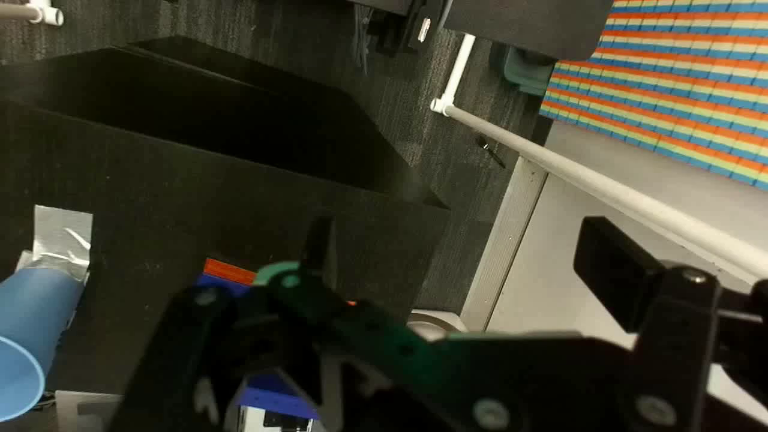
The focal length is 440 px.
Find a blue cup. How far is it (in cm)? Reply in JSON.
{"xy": [41, 291], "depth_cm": 38.3}
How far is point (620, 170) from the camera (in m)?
1.026
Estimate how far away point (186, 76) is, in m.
0.713
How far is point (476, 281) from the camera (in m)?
1.582
